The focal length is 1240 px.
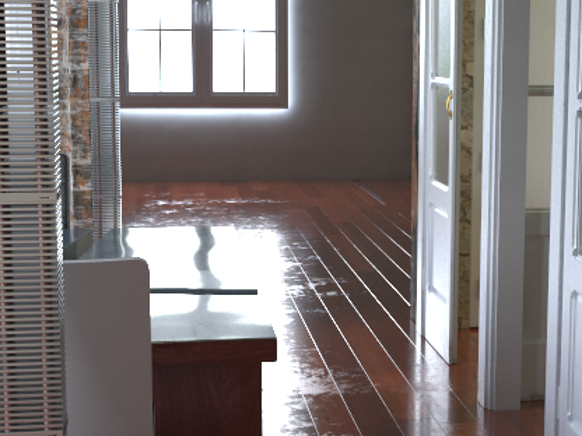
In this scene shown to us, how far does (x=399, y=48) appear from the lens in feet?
38.8

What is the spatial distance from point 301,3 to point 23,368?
9.87m

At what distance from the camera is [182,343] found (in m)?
2.85

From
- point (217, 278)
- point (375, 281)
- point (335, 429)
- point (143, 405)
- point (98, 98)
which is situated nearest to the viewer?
point (143, 405)

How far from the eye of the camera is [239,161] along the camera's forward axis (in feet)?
38.8

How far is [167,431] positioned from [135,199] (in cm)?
720

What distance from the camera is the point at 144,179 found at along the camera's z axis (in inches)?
462

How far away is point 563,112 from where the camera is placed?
11.6 feet

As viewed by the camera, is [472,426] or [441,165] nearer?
[472,426]

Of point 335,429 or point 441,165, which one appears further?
point 441,165

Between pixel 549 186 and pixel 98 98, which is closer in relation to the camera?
pixel 549 186

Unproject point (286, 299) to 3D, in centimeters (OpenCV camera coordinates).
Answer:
(-2, 42, 644)

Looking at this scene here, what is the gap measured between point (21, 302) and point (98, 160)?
3.10 meters

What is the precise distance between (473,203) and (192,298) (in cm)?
261

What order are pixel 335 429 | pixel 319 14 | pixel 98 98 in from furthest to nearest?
pixel 319 14 > pixel 98 98 > pixel 335 429

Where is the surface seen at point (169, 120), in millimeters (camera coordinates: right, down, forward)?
(-1118, -907, 11693)

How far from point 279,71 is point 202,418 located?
27.8 feet

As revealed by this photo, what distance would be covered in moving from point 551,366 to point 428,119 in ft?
6.42

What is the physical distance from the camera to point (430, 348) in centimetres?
540

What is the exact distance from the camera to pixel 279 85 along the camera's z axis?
11622 mm

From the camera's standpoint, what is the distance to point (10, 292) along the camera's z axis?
2.04 meters

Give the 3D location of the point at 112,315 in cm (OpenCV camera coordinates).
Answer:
(-35, 19, 246)

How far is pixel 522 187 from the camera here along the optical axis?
4378 millimetres
